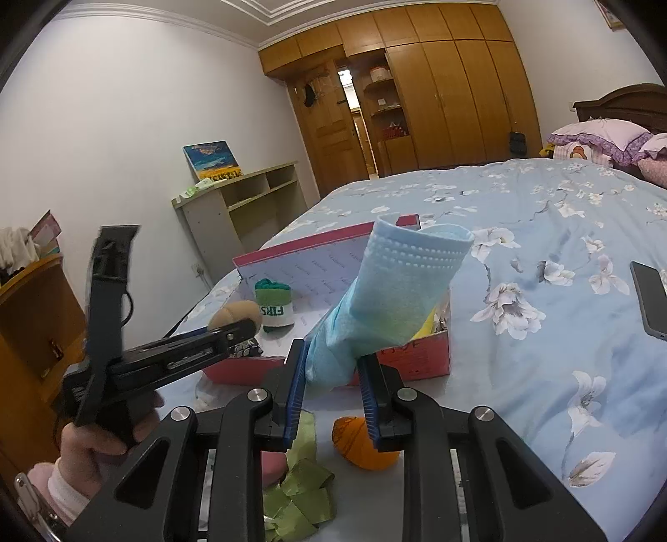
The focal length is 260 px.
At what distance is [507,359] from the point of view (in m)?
0.17

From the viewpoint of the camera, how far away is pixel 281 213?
2420 millimetres

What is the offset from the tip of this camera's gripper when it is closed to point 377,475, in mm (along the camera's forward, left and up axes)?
(6, -28, -96)

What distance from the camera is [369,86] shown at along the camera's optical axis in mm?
2547

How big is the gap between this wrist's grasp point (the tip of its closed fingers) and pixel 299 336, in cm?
18.6

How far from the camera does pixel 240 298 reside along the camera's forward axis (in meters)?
0.37

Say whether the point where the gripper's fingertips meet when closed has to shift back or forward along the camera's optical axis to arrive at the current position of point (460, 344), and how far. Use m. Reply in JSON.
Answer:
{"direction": "forward", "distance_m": 0.086}

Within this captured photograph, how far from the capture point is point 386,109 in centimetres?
258.8

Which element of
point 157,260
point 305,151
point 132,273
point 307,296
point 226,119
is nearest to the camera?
point 307,296

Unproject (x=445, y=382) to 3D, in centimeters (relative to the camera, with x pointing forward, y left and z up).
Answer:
(18.8, -9.3, -8.6)

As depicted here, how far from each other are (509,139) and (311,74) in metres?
2.60

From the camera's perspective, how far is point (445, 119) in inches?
87.61

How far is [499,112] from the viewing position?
6.409 ft

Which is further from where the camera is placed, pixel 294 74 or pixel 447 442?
pixel 294 74

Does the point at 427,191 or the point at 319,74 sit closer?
the point at 427,191

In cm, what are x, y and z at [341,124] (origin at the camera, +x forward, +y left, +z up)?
(283.2, -8.9, 197.0)

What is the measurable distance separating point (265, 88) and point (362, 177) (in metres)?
1.75

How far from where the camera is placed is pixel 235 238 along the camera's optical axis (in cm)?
142.5

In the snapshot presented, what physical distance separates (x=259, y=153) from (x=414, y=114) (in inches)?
68.29

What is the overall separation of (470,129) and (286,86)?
2.53 metres

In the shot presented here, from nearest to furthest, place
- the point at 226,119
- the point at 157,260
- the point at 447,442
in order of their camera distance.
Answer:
the point at 447,442 < the point at 157,260 < the point at 226,119

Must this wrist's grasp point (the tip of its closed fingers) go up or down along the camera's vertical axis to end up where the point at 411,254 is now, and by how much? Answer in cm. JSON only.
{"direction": "up", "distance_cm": 4.4}

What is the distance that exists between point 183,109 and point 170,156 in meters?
0.46

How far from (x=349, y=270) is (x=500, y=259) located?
0.679 ft

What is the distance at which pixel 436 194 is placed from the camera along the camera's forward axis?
734 millimetres

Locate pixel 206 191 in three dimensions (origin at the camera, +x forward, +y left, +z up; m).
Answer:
(1.286, 0.733, 0.507)

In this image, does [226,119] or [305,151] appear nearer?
[226,119]
